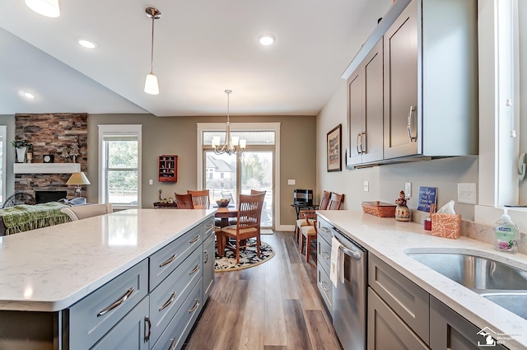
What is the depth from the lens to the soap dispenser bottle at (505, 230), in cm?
99.0
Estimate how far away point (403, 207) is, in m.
1.739
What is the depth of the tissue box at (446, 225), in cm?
127.0
